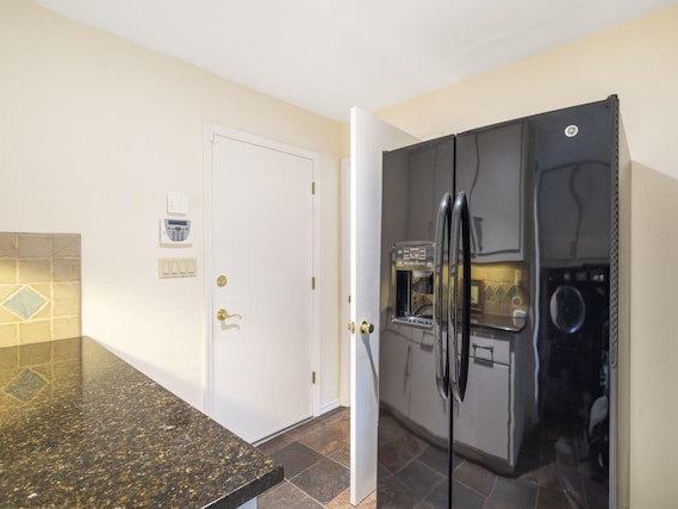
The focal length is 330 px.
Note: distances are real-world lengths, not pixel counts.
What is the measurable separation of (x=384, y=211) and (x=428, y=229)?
264mm

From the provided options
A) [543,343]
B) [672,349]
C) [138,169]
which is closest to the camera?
[543,343]

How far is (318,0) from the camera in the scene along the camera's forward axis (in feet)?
4.58

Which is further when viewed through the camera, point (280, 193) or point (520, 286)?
point (280, 193)

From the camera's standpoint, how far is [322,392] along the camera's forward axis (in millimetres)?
2575

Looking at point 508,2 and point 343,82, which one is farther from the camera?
point 343,82

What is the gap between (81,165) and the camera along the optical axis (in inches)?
62.0

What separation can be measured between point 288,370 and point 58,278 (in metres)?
1.42

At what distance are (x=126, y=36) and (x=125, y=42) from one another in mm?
35

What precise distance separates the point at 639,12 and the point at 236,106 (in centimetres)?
210

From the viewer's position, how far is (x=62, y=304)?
151 centimetres

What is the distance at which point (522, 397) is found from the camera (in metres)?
1.08

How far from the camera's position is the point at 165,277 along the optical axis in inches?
71.6

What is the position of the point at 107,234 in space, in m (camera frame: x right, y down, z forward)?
(-1.11, -0.10, 1.64)

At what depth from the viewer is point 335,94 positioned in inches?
88.1

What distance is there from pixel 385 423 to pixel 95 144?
189cm

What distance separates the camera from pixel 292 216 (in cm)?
238

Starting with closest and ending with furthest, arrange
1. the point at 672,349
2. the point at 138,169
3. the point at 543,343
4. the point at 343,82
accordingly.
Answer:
the point at 543,343
the point at 672,349
the point at 138,169
the point at 343,82

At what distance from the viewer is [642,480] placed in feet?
4.56

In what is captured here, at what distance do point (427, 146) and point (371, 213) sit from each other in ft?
1.50

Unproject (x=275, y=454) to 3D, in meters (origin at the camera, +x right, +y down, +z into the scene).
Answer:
(-0.39, 1.26, 2.08)

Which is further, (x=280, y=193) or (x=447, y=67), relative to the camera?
(x=280, y=193)

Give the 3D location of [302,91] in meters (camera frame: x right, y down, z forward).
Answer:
(-0.24, -1.09, 2.19)
